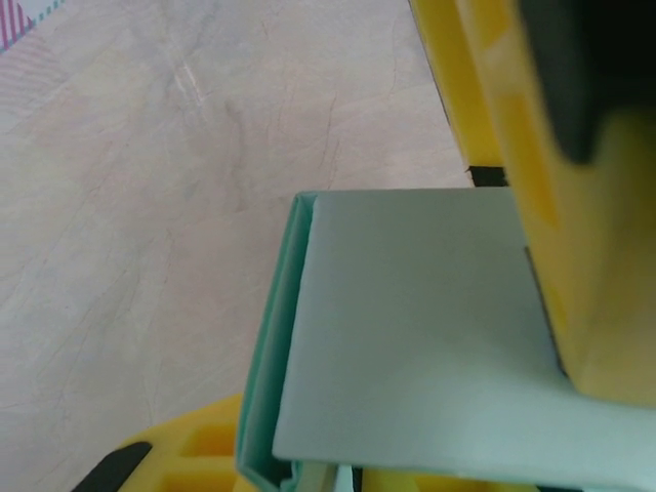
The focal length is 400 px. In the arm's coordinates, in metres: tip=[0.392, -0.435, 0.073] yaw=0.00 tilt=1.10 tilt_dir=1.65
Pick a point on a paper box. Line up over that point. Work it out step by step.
Paper box: pixel (410, 328)
Going straight down, the gripper lands at: (325, 399)
Offset right in the image ≈ 0.018 m
Offset up in the image ≈ -0.006 m, after correcting for the viewing angle (in raw pixels, the point is above the landing spot)
Image right, in the arm's axes = (cos(yaw), sin(yaw)) = (cos(0.00), sin(0.00)) = (1.000, 0.000)
Image up, in the arm's axes = (-sin(yaw), cos(yaw)) = (0.000, 1.000)
Move = offset right × image right + offset up × image up = 0.018 × (1.000, 0.000) + (-0.006) × (0.000, 1.000) = (0.018, -0.006) m
New position = tip + move = (0.392, -0.435) + (0.018, -0.006) = (0.410, -0.441) m
Distance to move = √(0.018² + (-0.006)²) = 0.019 m
Lined up before moving (within 0.02 m)? 0.019 < 0.02, so yes
